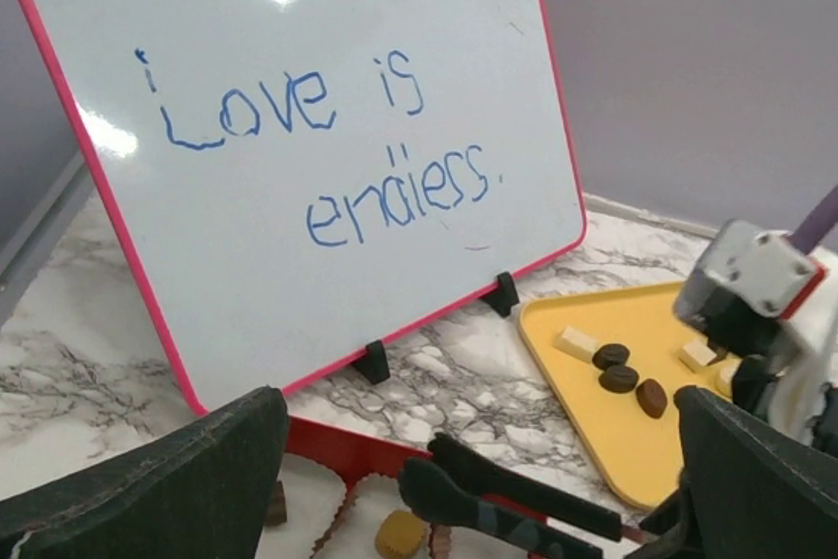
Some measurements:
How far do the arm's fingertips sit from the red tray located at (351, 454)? 11.7 in
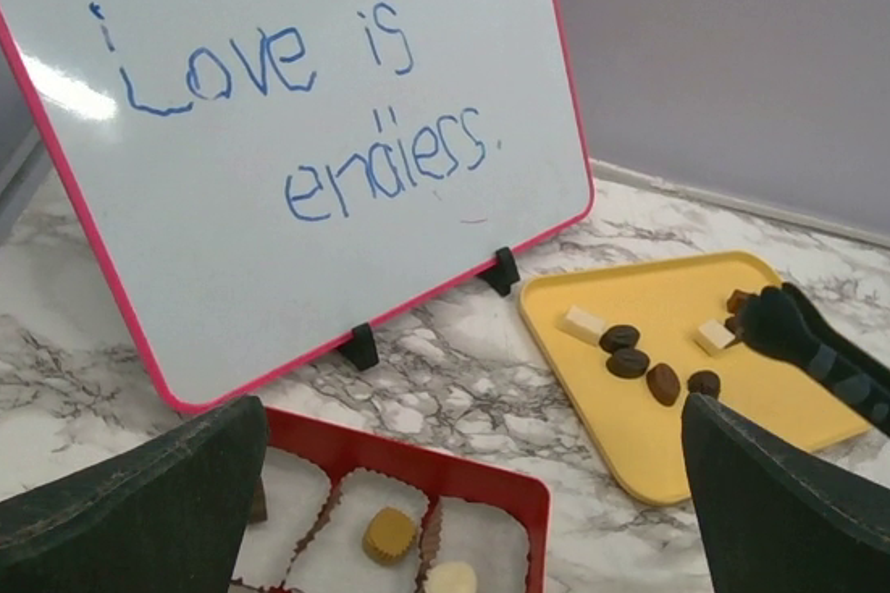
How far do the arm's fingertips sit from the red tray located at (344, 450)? 11.3 in
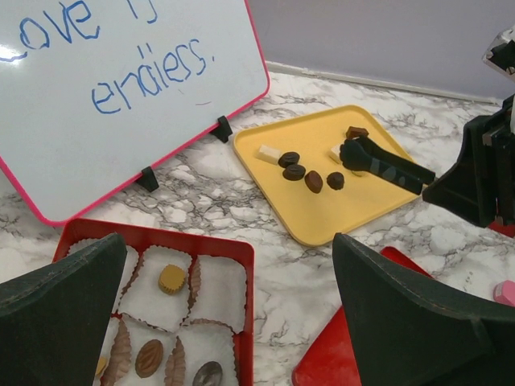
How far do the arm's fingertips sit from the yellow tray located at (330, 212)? 15.5 in
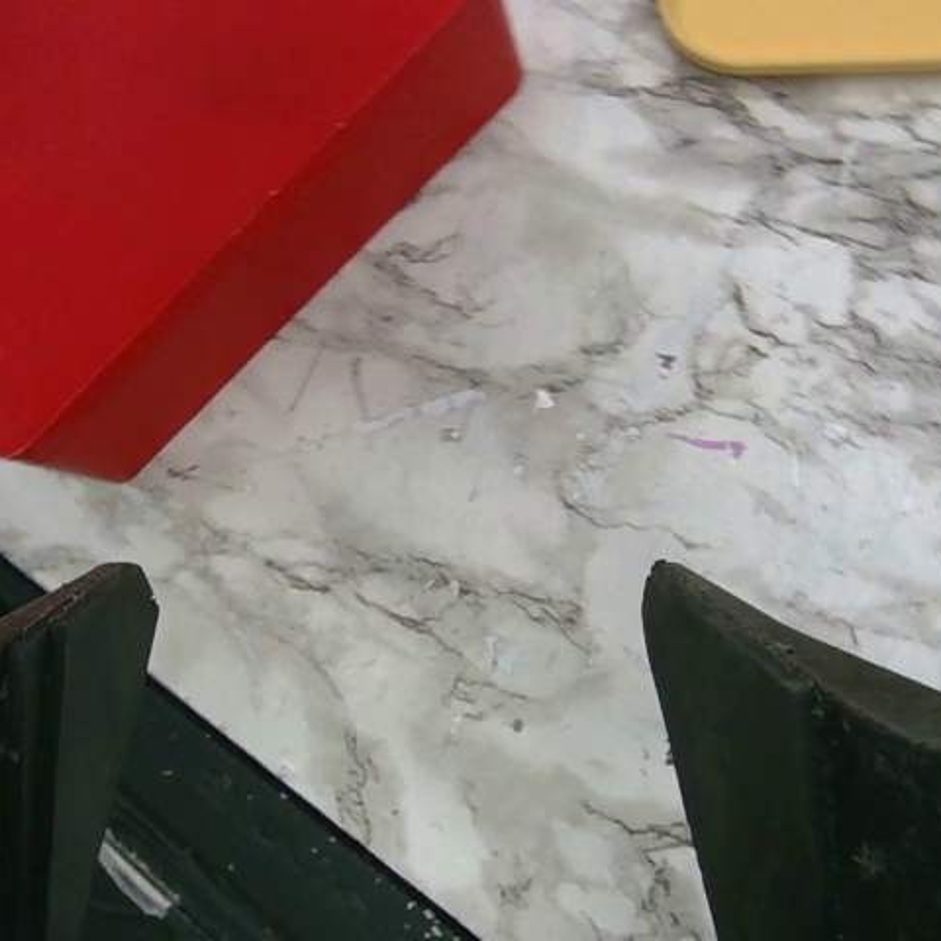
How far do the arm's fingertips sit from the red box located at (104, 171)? 9.2 in
